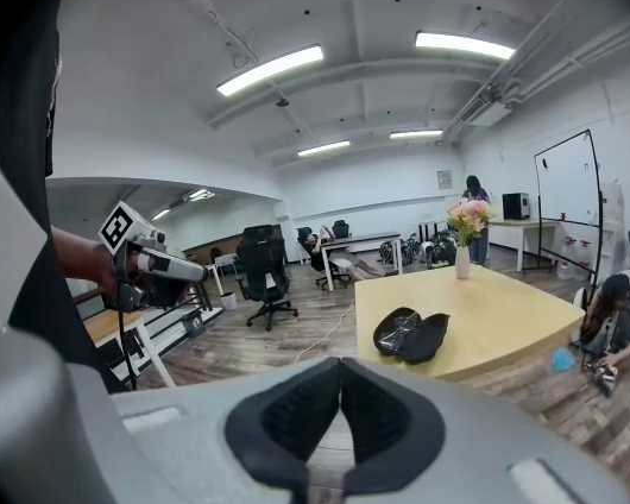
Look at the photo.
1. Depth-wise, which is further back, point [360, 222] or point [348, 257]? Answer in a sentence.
Measured from the camera, the farther of point [360, 222] and point [348, 257] is point [360, 222].
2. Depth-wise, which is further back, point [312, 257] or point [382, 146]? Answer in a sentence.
Measured from the camera, the farther of point [312, 257] and point [382, 146] is point [382, 146].
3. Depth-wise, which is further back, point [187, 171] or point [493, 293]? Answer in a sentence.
Measured from the camera, the farther of point [187, 171] and point [493, 293] is point [187, 171].
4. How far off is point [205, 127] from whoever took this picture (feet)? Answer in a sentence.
The depth of point [205, 127] is 10 feet.
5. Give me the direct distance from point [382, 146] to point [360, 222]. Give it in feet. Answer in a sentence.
The segment joining point [382, 146] and point [360, 222] has a length of 8 feet.
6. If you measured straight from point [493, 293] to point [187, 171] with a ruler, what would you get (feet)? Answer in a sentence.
Point [493, 293] and point [187, 171] are 12 feet apart.
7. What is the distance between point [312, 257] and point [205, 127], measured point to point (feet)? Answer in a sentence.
The estimated distance from point [205, 127] to point [312, 257] is 11 feet.
